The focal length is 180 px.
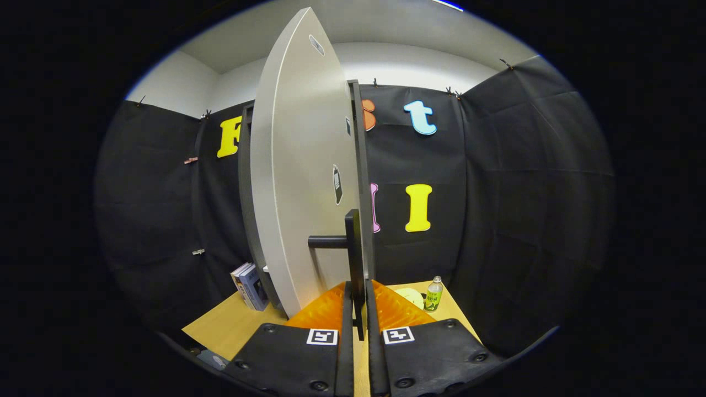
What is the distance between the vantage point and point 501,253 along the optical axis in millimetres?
670

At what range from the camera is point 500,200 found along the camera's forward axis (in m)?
0.702

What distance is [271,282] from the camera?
0.542m

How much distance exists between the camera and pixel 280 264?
0.313 feet

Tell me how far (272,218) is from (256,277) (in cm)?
77.6

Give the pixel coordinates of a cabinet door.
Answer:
(298, 182)

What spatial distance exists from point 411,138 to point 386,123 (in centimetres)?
16.9

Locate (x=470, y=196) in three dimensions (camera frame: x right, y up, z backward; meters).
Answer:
(0.660, 0.062, -0.907)

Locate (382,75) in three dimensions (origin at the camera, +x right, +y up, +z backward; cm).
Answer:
(16.7, 99.5, -89.5)

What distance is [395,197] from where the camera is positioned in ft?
3.124

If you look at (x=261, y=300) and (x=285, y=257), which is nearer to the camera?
(x=285, y=257)

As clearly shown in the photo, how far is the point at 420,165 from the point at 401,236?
18.27 inches

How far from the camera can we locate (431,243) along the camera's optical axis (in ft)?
3.177

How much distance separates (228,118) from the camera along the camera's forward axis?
0.846 metres

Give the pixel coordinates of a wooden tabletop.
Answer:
[231, 325]

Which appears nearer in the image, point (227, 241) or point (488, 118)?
point (488, 118)

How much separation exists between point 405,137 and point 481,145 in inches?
17.85

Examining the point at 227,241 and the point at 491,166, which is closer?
the point at 491,166

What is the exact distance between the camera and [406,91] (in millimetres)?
883
